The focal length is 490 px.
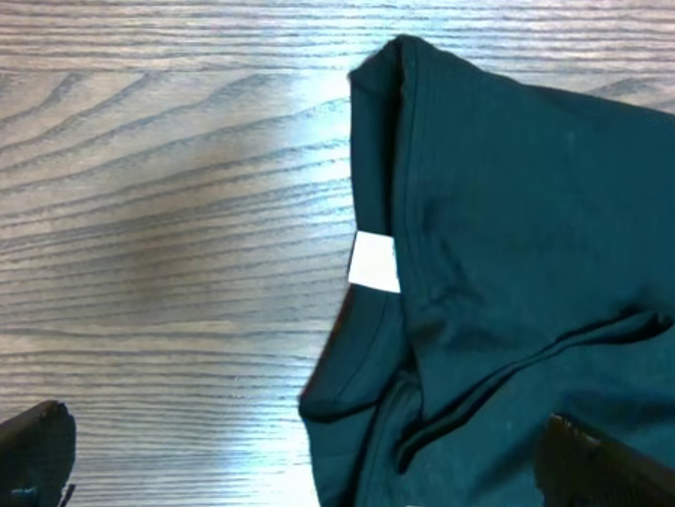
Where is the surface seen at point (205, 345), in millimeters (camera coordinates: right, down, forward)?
(-67, 47, 244)

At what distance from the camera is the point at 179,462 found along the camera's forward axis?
0.834ft

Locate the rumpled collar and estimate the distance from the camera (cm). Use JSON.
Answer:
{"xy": [405, 307], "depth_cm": 24.7}

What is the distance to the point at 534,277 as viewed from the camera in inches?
9.87

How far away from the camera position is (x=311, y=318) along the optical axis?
0.25 m

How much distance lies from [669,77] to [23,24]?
30.6 cm

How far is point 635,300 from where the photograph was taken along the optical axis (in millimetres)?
259

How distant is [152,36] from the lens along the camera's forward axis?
21.5 centimetres

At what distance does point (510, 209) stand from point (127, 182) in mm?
184

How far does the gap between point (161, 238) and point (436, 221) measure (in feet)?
0.44

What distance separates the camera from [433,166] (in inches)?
9.16

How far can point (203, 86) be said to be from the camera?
222 mm

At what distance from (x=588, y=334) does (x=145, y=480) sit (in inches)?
9.62

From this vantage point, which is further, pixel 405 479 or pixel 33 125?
pixel 405 479

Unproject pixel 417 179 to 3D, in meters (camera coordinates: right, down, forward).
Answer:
(0.037, -0.035, 0.234)

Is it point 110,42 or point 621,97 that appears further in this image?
point 621,97

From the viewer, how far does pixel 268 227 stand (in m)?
0.24

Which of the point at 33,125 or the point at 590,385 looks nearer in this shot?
the point at 33,125
